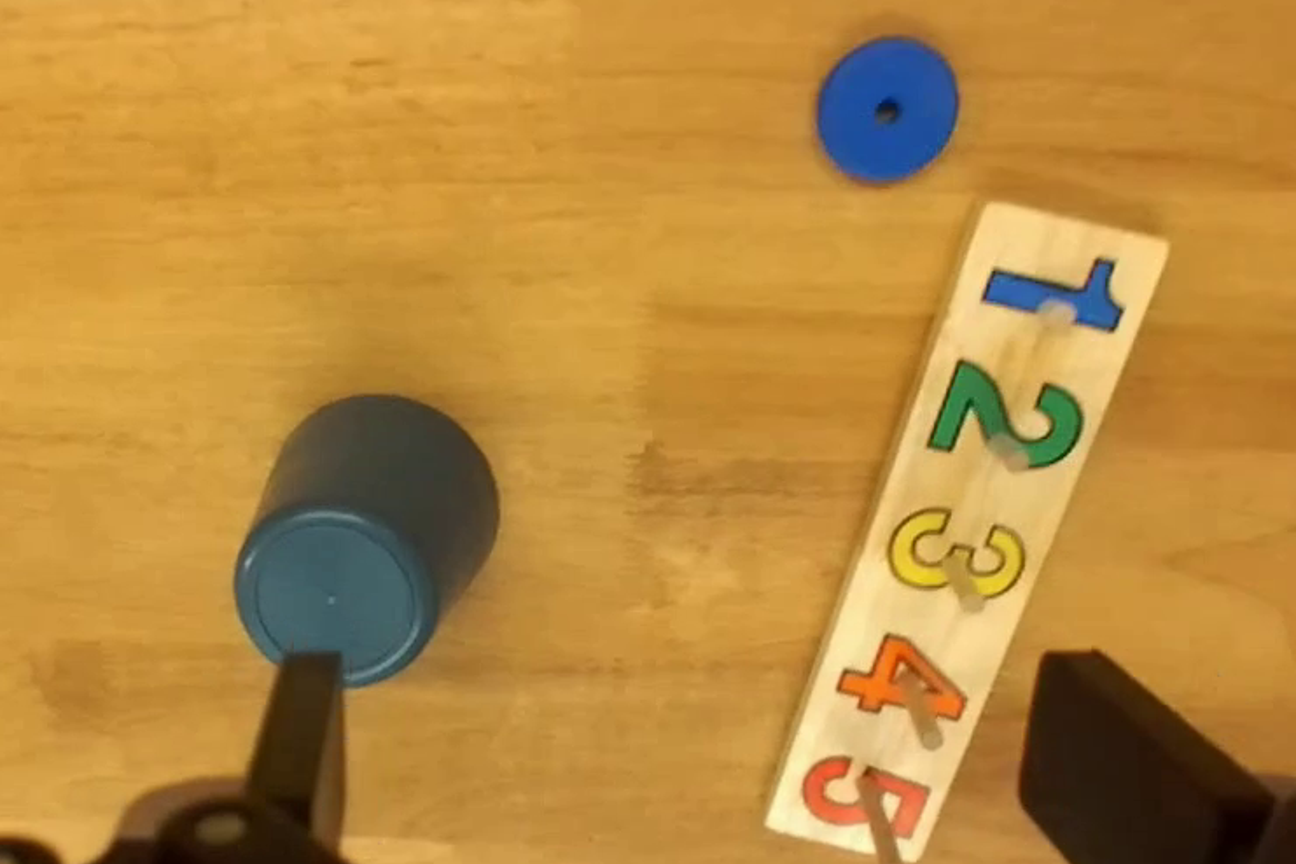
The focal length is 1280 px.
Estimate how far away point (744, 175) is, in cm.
37.7
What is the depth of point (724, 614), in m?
0.42
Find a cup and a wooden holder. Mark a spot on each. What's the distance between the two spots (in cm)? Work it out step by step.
Cup: pixel (369, 539), depth ≈ 34.0 cm
Wooden holder: pixel (968, 534), depth ≈ 40.1 cm
Offset across the image ≈ 18.2 cm
Depth offset = 40.1 − 34.0 = 6.1 cm
Total distance = √(offset across the image² + depth offset²) = √(18.2² + 6.1²) = 19.2 cm
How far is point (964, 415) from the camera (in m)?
0.39
